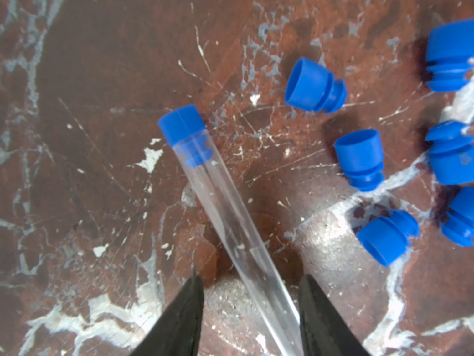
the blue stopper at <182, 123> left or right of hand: left
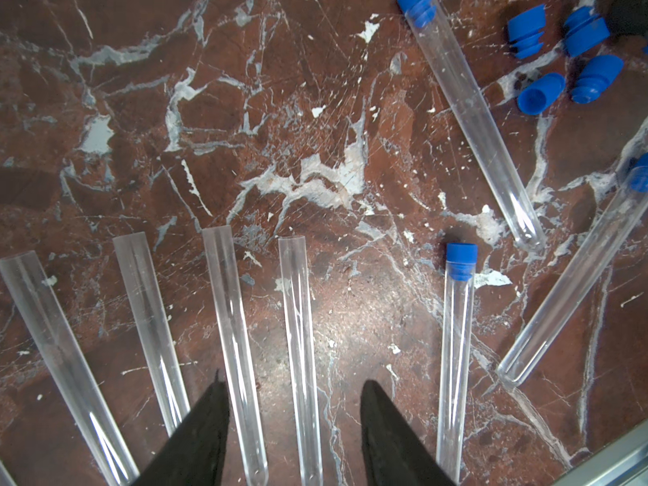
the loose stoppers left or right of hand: right
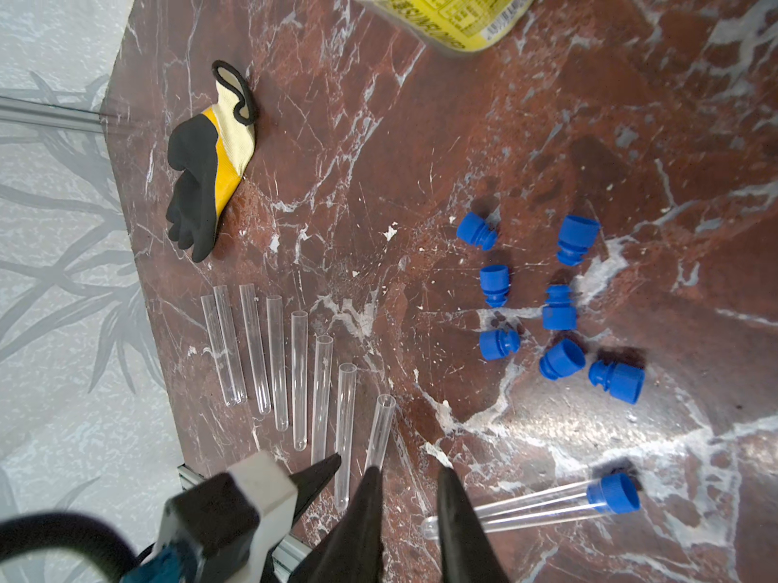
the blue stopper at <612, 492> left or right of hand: right
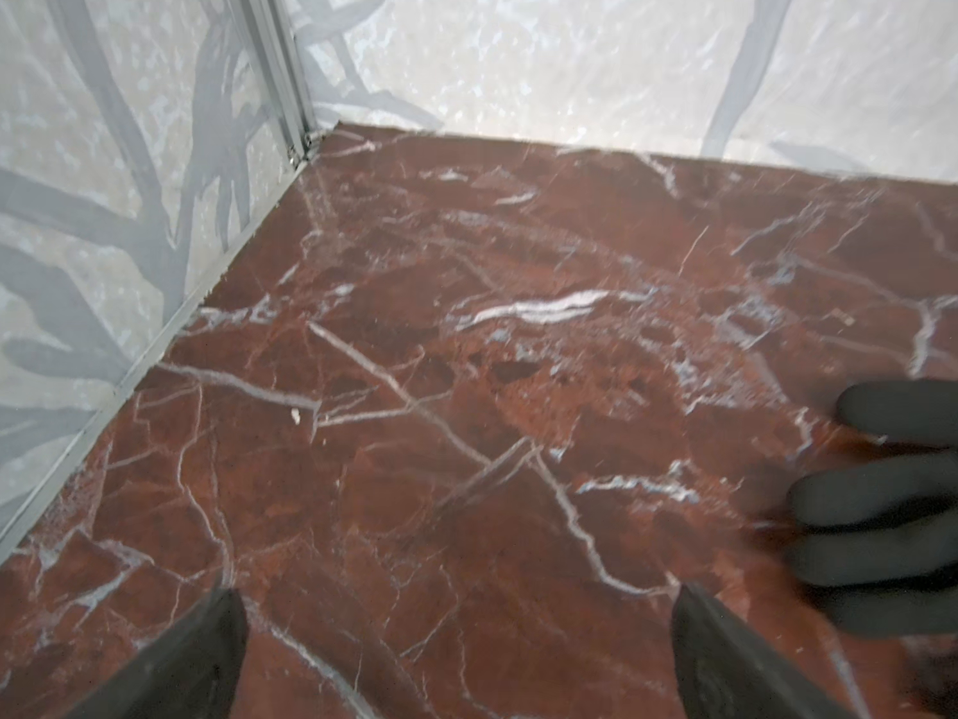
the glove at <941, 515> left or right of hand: right
